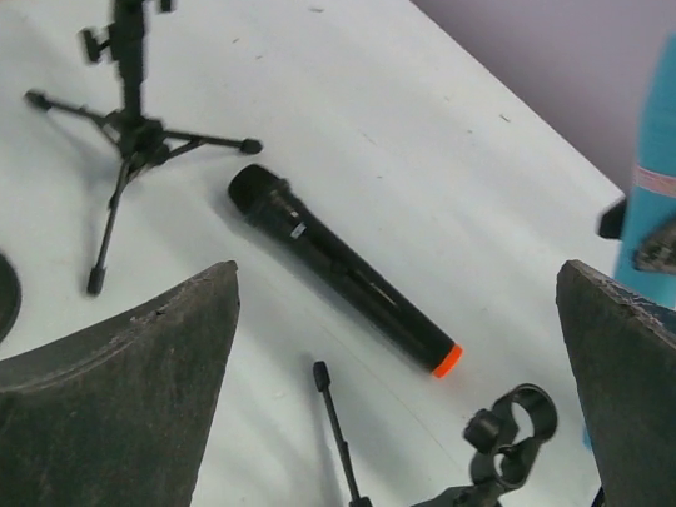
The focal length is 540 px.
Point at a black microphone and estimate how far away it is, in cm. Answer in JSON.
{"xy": [272, 209], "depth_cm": 44.8}
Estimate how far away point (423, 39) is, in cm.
72.6
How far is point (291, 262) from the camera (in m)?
0.470
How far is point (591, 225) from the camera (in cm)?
64.2
